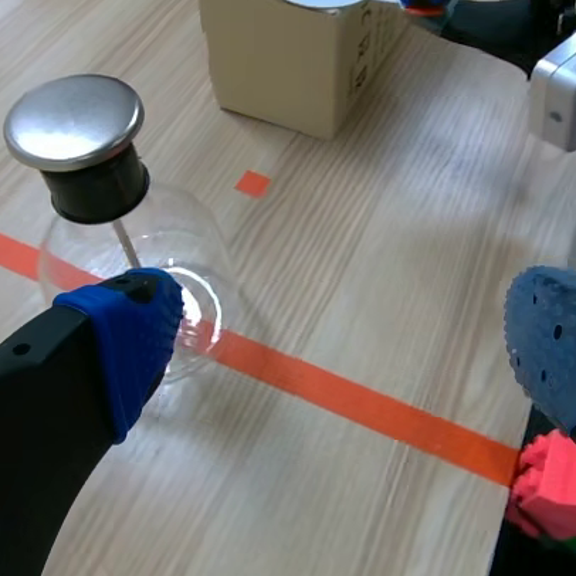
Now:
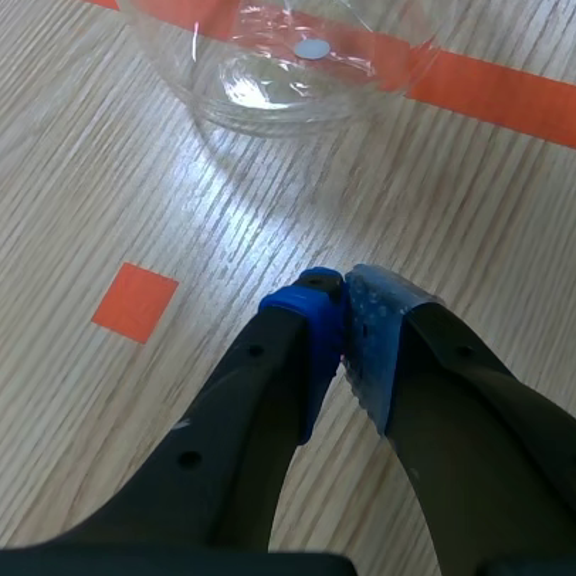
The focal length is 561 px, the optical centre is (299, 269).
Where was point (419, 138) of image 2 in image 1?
[218, 385]
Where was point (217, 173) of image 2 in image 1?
hidden
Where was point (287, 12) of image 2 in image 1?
hidden
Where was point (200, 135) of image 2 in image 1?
hidden
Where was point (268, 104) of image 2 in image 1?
hidden
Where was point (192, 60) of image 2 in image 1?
hidden
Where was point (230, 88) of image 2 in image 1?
hidden
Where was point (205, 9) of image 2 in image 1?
hidden
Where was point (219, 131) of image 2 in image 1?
hidden
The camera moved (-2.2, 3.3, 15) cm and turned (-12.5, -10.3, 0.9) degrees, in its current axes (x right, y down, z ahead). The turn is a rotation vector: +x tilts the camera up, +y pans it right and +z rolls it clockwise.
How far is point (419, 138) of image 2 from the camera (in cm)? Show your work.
In image 1: (218, 385)
Lens distortion: small
Corrected for the turn = (218, 385) rotated by (12.5, 10.3, -0.9) degrees = (321, 261)
Shift in y = 261 − 138 = 123 px
Pixels from centre = 261 − 269 = -8 px
Depth = (focal length × move down − pixels from centre × move ahead) / shift = (561 × 3.3 − (-8) × 15) / 123 = (1851.3 − (-120)) / 123 = 1971.3 / 123 = 16.0 cm
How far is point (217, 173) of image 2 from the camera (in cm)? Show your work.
In image 1: hidden, so can't triangulate
Depth by eye ≈ 16.9 cm
